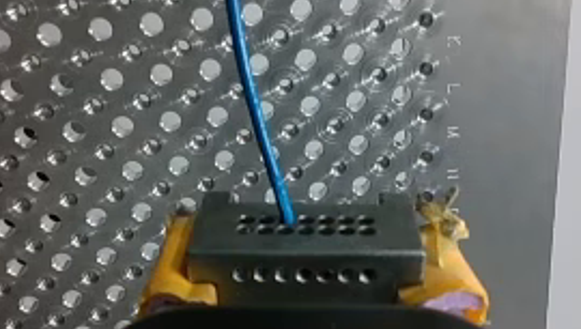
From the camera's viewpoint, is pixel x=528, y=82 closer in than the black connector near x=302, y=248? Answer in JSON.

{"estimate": false}

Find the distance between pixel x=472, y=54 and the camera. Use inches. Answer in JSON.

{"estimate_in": 12.0}

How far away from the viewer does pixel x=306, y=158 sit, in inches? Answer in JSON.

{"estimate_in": 12.5}

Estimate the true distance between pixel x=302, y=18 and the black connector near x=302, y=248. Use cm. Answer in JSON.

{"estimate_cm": 19.2}

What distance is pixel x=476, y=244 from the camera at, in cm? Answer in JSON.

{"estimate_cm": 34.0}

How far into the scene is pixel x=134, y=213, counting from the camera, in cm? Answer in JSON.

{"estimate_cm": 32.4}

